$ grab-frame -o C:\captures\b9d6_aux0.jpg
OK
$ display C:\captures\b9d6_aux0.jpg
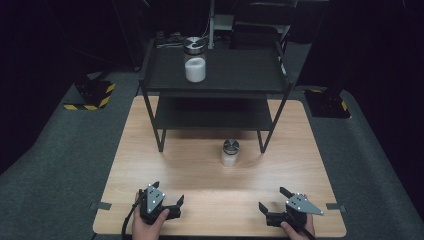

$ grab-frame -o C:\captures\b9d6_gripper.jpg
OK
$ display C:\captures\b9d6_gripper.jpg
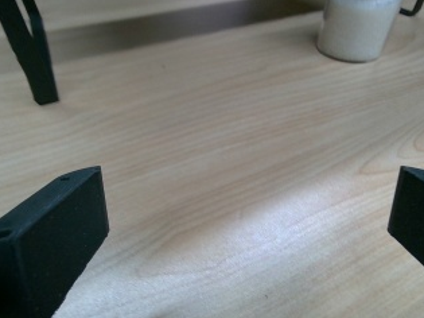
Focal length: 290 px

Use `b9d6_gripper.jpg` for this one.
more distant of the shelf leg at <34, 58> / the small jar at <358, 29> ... the small jar
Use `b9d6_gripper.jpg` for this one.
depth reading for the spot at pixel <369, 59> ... 36.8 cm
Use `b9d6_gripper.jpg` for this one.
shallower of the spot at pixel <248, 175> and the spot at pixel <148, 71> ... the spot at pixel <248, 175>
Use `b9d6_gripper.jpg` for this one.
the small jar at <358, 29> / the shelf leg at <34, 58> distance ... 34.8 cm
